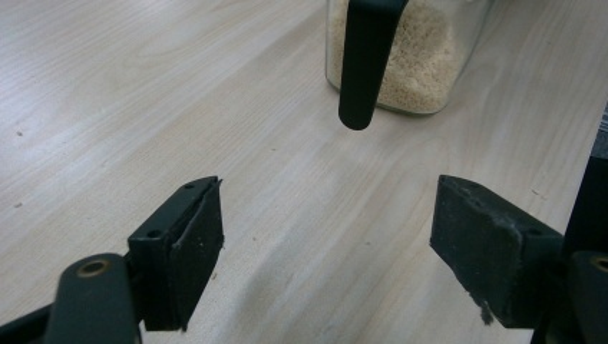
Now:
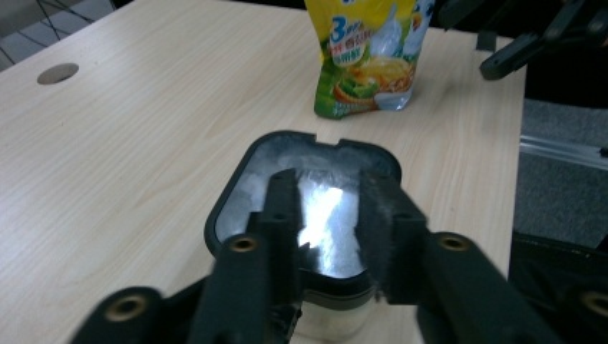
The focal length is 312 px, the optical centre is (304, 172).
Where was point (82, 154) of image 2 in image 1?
out of view
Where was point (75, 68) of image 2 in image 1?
out of view
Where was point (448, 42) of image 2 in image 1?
out of view
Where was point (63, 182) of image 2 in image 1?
out of view
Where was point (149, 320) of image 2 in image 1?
on the gripper
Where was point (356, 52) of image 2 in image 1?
out of view
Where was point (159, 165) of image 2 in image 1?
out of view
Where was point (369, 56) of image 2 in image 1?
out of view
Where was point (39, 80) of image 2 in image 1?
out of view
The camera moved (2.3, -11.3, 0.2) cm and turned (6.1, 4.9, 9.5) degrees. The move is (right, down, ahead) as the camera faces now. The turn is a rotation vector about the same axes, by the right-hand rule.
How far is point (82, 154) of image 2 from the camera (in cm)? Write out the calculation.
Match in image 1: out of view, so can't triangulate
Depth by eye ≈ 29.0 cm
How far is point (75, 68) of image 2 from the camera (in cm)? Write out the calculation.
Match in image 1: out of view, so can't triangulate
Depth by eye ≈ 39.7 cm
